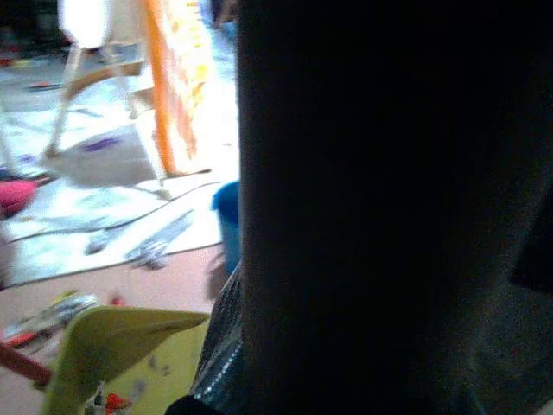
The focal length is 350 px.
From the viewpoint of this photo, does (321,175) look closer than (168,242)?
Yes

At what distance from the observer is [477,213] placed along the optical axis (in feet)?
0.167

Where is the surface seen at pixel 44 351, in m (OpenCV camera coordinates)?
(-0.582, 0.367, 0.876)

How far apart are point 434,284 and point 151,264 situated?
1.167 m

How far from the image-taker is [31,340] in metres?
0.891

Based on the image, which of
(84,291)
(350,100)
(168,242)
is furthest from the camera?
(168,242)

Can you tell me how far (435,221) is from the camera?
52 mm

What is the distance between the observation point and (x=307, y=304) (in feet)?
0.200

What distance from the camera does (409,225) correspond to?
5.2 cm

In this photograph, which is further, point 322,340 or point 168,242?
point 168,242

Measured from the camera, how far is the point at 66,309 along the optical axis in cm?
94.7

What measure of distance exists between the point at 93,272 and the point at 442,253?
1.193 m

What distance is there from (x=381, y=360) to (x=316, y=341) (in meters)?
0.012

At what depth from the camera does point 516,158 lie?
4.9 centimetres

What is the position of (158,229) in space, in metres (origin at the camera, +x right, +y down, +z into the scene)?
(-0.424, 0.090, 1.254)

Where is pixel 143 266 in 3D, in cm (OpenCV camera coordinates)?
(-42.7, 19.8, 111.7)

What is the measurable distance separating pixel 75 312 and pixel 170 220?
1.468 ft

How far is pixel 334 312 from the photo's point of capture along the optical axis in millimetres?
60

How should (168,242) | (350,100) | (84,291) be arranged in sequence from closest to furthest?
1. (350,100)
2. (84,291)
3. (168,242)

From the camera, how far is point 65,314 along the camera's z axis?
0.940 meters

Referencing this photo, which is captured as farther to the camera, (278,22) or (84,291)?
(84,291)

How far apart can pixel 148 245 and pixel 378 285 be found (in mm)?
1215
